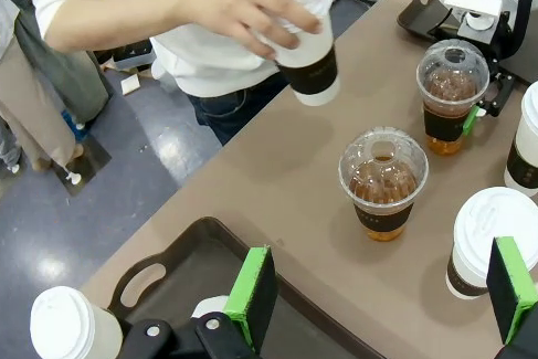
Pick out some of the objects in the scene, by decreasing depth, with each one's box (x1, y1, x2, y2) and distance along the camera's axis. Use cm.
- clear plastic cup: [416, 40, 489, 156]; 45.7 cm
- clear plastic cup: [338, 127, 429, 242]; 39.9 cm

